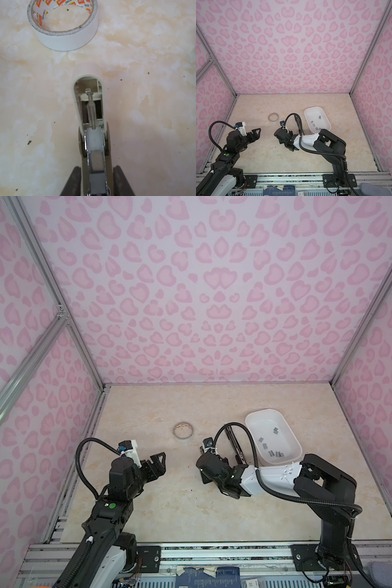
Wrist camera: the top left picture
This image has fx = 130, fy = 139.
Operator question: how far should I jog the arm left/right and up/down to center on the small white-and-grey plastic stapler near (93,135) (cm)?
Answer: 0.1 cm to the left / 1.3 cm up
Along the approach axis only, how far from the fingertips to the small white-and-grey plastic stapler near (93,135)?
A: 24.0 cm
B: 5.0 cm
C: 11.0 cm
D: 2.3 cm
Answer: D
